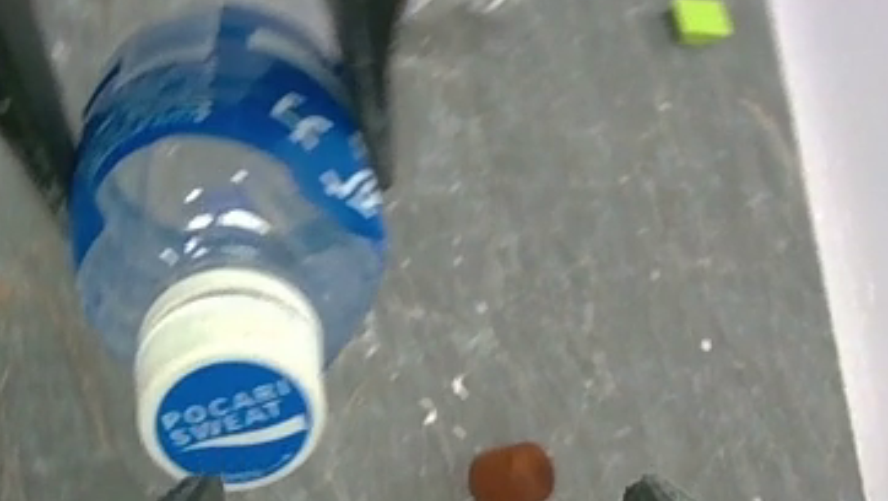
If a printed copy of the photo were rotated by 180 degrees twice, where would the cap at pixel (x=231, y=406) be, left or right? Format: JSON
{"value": "left"}

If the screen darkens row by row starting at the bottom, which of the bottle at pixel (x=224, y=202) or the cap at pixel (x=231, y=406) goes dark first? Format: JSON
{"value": "the cap"}

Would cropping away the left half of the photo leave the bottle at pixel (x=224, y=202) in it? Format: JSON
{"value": "no"}

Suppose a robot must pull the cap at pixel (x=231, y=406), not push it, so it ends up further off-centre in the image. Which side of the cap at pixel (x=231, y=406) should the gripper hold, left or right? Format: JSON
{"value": "left"}

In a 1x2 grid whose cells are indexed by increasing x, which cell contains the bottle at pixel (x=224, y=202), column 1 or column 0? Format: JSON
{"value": "column 0"}

